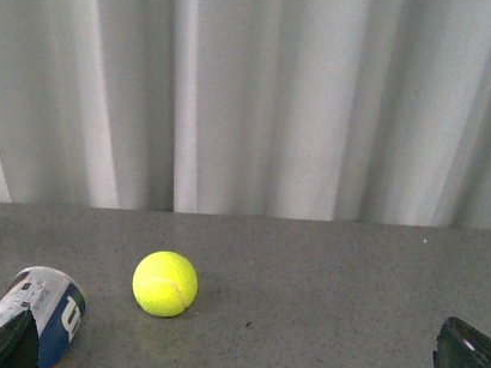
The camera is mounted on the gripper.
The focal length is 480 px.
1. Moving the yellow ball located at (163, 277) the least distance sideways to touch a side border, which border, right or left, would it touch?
left
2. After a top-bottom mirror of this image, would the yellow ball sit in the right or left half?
left
